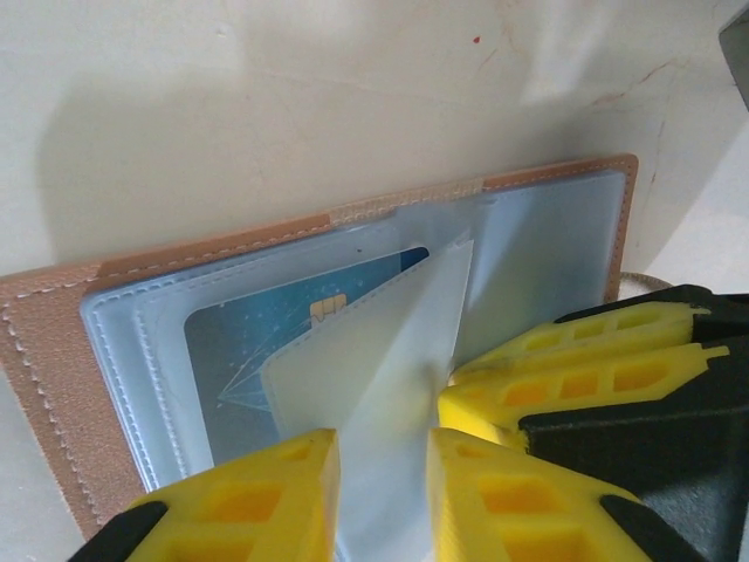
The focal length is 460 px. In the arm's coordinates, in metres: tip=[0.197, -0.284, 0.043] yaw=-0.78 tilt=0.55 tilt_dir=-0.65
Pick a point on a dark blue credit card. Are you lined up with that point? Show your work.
Dark blue credit card: pixel (252, 340)
Going straight down, the gripper lands at: (345, 408)
Offset right in the image ~ -0.018 m
Offset up in the image ~ 0.021 m
Image right, in the arm's axes = (cos(yaw), sin(yaw)) = (cos(-0.78), sin(-0.78)) = (0.711, -0.703)
Image up, in the arm's axes = (-sin(yaw), cos(yaw)) = (0.703, 0.711)
Move = offset right * image right + offset up * image up = -0.018 * (0.711, -0.703) + 0.021 * (0.703, 0.711) = (0.002, 0.028) m
Goal = tip + move = (0.197, -0.284) + (0.002, 0.028) = (0.199, -0.256) m
Length of the move = sqrt(0.002**2 + 0.028**2) = 0.028 m
Lined up (within 0.02 m)? 0.028 >= 0.02, so no
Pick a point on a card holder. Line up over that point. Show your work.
Card holder: pixel (59, 351)
Going straight down, the gripper lands at: (345, 408)
Offset right in the image ~ -0.051 m
Offset up in the image ~ 0.026 m
Image right, in the arm's axes = (cos(yaw), sin(yaw)) = (cos(-0.78), sin(-0.78)) = (0.711, -0.703)
Image up, in the arm's axes = (-sin(yaw), cos(yaw)) = (0.703, 0.711)
Move = offset right * image right + offset up * image up = -0.051 * (0.711, -0.703) + 0.026 * (0.703, 0.711) = (-0.018, 0.054) m
Goal = tip + move = (0.197, -0.284) + (-0.018, 0.054) = (0.179, -0.230) m
Length of the move = sqrt((-0.018)**2 + 0.054**2) = 0.057 m
Lined up before the move (within 0.02 m)? 0.057 >= 0.02, so no
